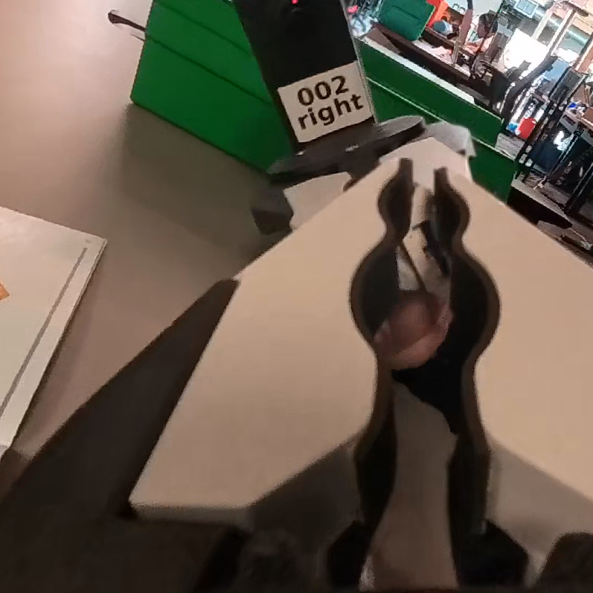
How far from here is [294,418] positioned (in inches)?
3.05

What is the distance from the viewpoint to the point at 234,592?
0.065m

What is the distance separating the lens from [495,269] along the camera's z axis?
94mm

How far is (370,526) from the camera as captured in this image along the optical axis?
215mm

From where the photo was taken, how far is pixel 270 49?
0.851 ft

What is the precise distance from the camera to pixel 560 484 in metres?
0.064

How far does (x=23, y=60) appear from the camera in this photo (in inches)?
17.68

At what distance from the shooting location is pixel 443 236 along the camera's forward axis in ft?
0.410
